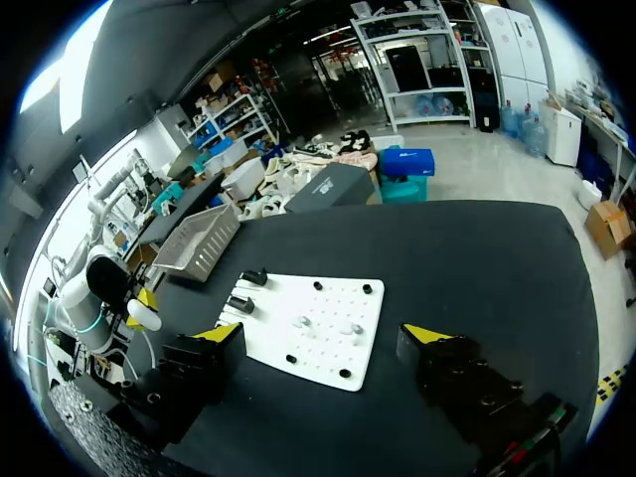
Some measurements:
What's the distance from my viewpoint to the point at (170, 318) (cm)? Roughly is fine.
46cm
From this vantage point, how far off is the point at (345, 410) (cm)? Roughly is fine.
20cm
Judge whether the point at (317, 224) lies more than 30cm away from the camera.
Yes
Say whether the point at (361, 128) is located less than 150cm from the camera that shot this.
No
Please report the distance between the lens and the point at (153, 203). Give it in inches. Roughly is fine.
66in
